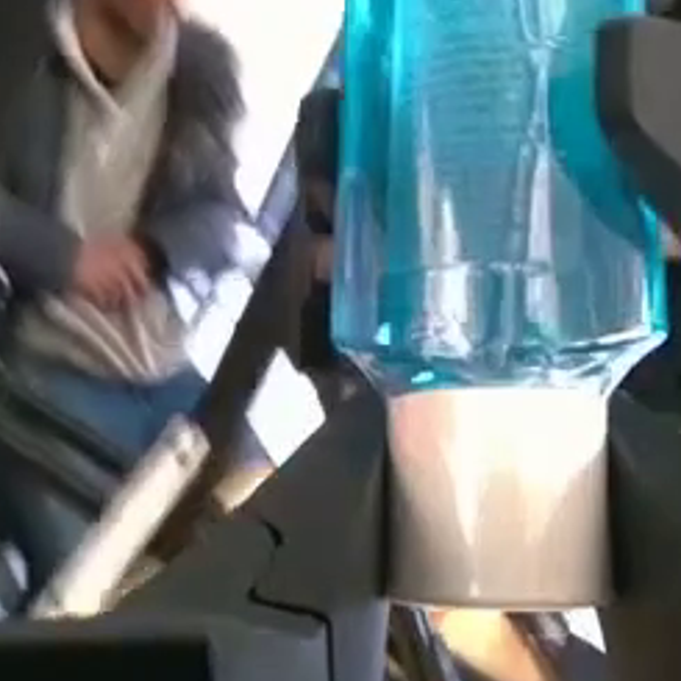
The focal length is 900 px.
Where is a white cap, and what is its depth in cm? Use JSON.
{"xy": [496, 448], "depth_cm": 8.1}
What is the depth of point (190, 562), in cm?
6.4
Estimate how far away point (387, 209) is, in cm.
9.4
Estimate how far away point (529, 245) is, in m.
0.089
